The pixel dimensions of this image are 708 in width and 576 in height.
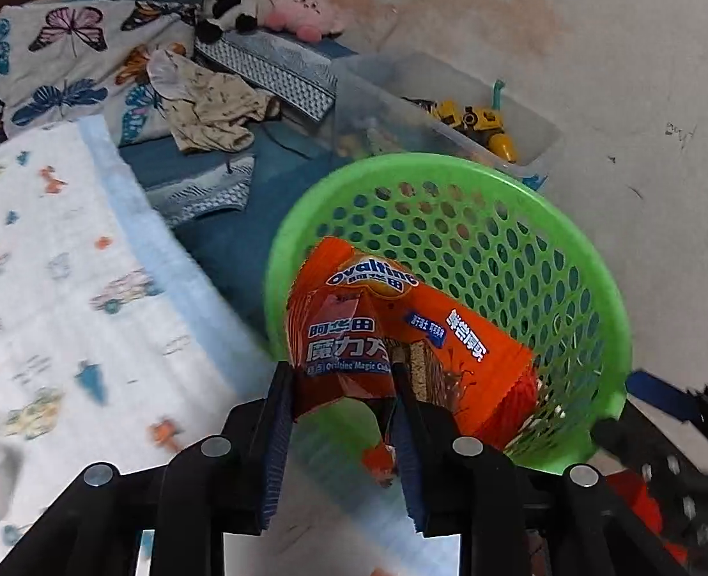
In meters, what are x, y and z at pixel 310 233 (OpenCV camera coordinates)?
(-0.029, -0.037, 0.263)

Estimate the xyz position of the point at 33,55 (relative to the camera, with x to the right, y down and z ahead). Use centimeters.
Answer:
(-76.1, -55.2, 57.6)

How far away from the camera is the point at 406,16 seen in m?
0.80

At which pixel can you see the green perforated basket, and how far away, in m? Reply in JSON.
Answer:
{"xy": [562, 249], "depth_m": 0.311}

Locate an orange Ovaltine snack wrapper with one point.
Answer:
[384, 325]

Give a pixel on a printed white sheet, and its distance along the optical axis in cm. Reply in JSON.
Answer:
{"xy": [19, 288], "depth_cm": 20.7}

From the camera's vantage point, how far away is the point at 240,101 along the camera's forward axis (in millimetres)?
859

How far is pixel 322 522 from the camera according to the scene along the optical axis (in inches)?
6.88

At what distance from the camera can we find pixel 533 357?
1.134 feet

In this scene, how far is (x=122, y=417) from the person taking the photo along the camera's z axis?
18.2 centimetres

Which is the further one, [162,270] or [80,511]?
[162,270]

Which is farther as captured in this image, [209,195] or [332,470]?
[209,195]

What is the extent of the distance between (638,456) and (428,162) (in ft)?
0.87

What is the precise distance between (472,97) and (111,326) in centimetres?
85.3

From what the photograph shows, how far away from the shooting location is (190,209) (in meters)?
0.68

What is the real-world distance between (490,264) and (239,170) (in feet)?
1.89

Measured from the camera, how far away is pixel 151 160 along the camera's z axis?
769mm

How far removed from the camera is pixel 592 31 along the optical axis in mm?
551

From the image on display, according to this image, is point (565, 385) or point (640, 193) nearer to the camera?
point (565, 385)
